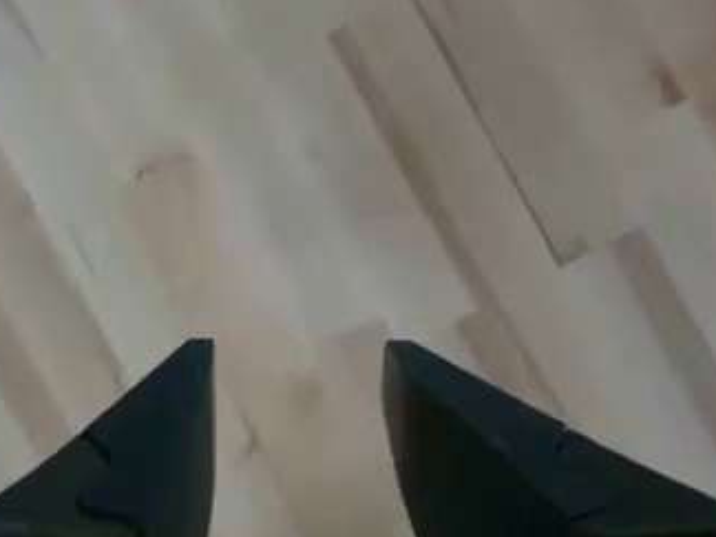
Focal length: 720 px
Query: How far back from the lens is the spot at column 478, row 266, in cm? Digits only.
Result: 37.5
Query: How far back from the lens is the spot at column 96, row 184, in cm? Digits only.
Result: 36.8
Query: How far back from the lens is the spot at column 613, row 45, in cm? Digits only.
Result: 36.3
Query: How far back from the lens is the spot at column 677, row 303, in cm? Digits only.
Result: 37.7
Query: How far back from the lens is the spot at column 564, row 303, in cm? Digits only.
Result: 37.7
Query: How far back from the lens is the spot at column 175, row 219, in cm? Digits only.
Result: 37.1
